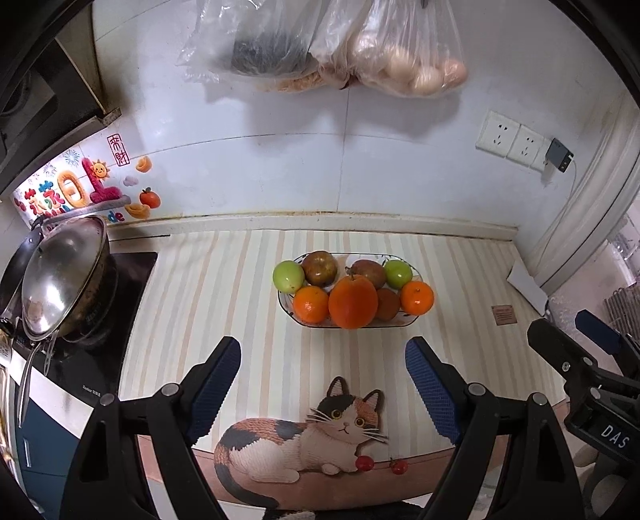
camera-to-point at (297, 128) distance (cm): 37
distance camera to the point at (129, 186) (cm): 42
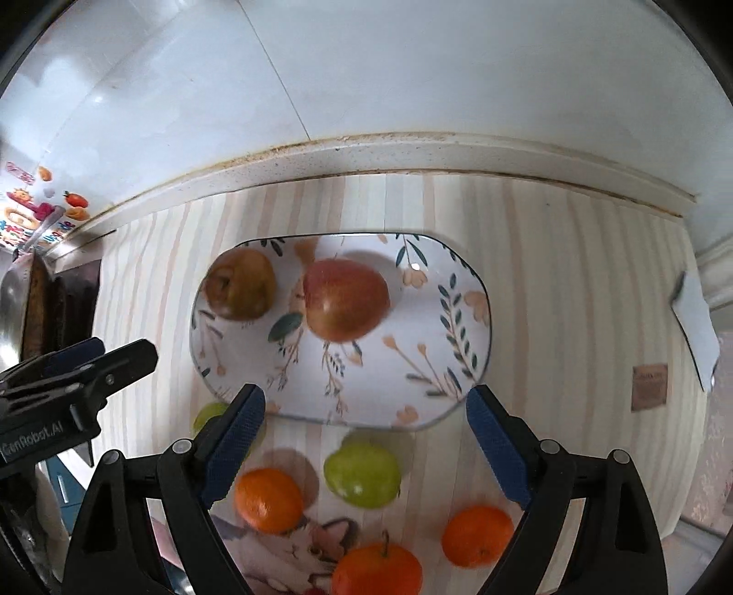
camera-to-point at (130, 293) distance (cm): 32
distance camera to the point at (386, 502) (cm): 18
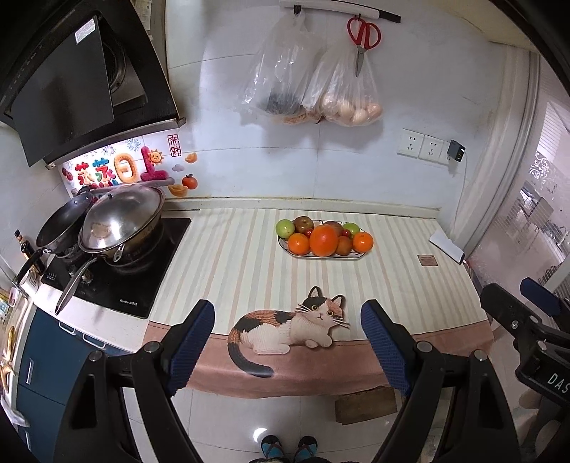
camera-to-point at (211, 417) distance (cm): 83
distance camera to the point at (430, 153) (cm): 60
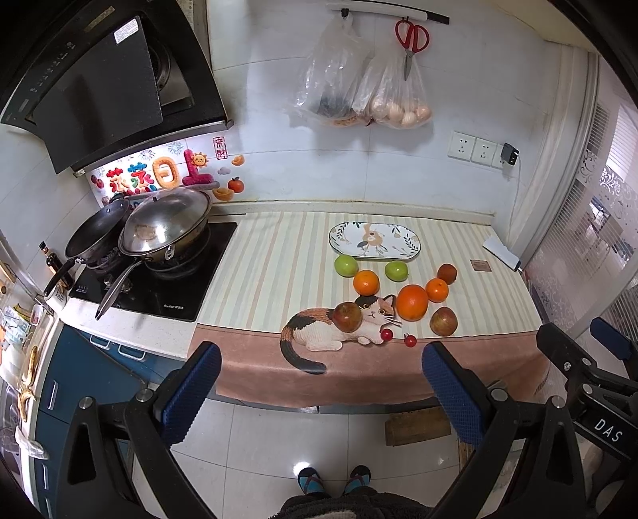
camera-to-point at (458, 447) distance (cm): 87
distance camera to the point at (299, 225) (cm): 81
